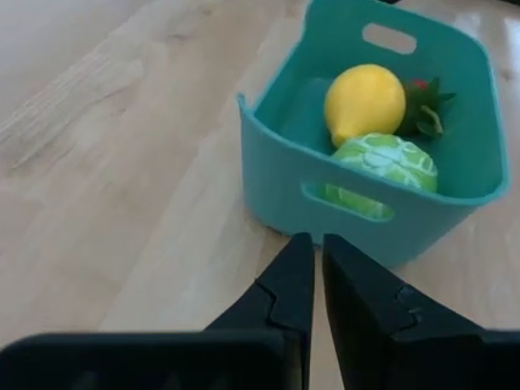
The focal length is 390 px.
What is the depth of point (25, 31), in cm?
24.6
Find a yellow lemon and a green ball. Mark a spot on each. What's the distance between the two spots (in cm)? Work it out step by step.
Yellow lemon: at (367, 95), depth ~ 20.0 cm
Green ball: at (380, 153), depth ~ 16.2 cm
Gap across the image ~ 3.3 cm
Depth gap = 20.0 - 16.2 = 3.8 cm
Total distance = sqrt(gap across the image**2 + depth gap**2) = sqrt(3.3**2 + 3.8**2) = 5.0 cm
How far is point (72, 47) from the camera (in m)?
0.24
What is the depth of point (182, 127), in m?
0.21
